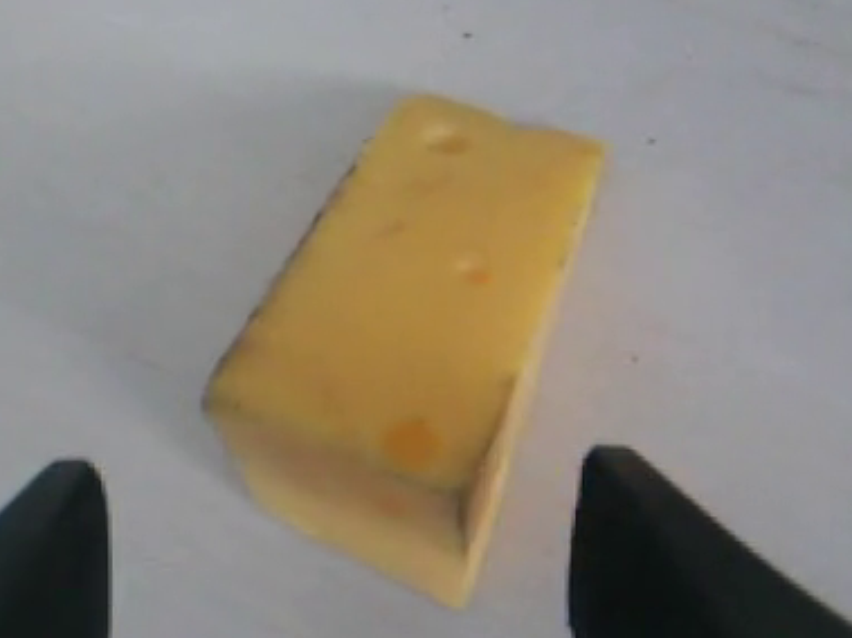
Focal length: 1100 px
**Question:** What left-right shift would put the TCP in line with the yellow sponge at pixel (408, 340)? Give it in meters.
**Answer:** Right 0.009 m

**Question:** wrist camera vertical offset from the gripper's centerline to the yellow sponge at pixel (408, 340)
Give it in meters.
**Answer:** Up 0.015 m

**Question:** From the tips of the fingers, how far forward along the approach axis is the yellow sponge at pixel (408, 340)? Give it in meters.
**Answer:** 0.017 m

